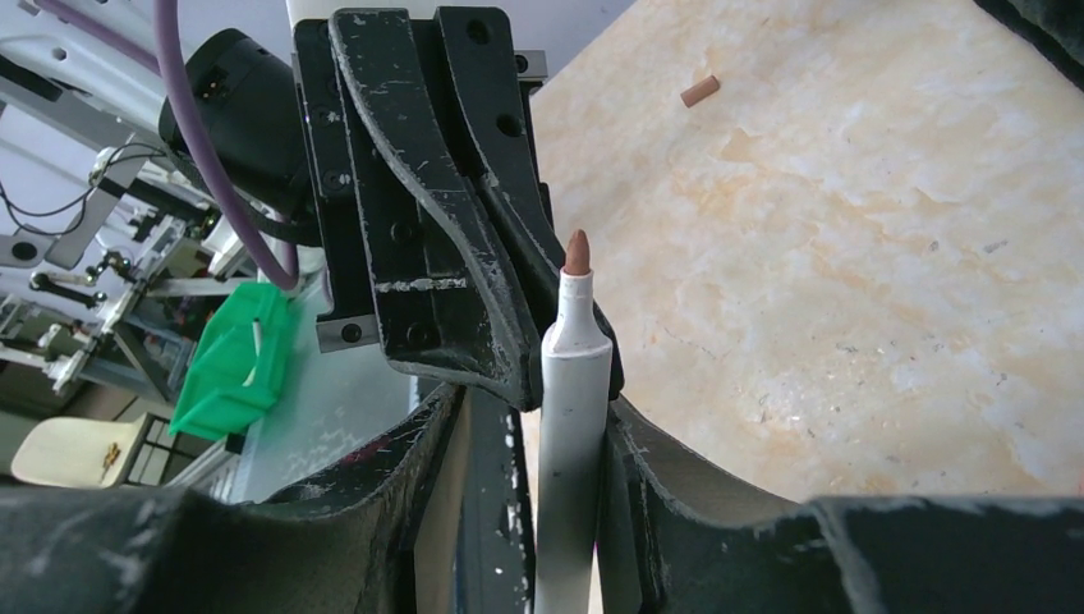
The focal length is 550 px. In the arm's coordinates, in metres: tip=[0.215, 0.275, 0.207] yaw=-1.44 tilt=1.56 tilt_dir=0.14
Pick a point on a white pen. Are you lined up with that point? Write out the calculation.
White pen: pixel (577, 348)
Going straight down, the gripper lands at: (527, 387)
Offset right in the image ≈ 0.039 m
Offset up in the image ≈ -0.022 m (measured in the arm's xy plane; from this camera angle, the point appears above the landing spot)
Image right, in the arm's axes = (cos(yaw), sin(yaw)) = (cos(-1.44), sin(-1.44)) = (0.130, -0.991)
Image up, in the arm's axes = (-sin(yaw), cos(yaw)) = (0.991, 0.130)
Move = offset right × image right + offset up × image up = 0.039 × (0.130, -0.991) + (-0.022) × (0.991, 0.130) = (-0.017, -0.042) m
Goal = tip + move = (0.215, 0.275) + (-0.017, -0.042) = (0.198, 0.233) m
Length of the move = √((-0.017)² + (-0.042)²) = 0.045 m
Lined up (within 0.02 m)? 0.045 ≥ 0.02, so no
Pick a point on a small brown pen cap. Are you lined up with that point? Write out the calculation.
Small brown pen cap: pixel (706, 88)
Going straight down, the gripper lands at: (527, 387)
Offset right in the image ≈ 0.041 m
Offset up in the image ≈ 0.360 m
Image right, in the arm's axes = (cos(yaw), sin(yaw)) = (cos(-1.44), sin(-1.44)) = (0.130, -0.991)
Image up, in the arm's axes = (-sin(yaw), cos(yaw)) = (0.991, 0.130)
Move = offset right × image right + offset up × image up = 0.041 × (0.130, -0.991) + 0.360 × (0.991, 0.130) = (0.362, 0.006) m
Goal = tip + move = (0.215, 0.275) + (0.362, 0.006) = (0.577, 0.281) m
Length of the move = √(0.362² + 0.006²) = 0.362 m
Lined up (within 0.02 m)? 0.362 ≥ 0.02, so no
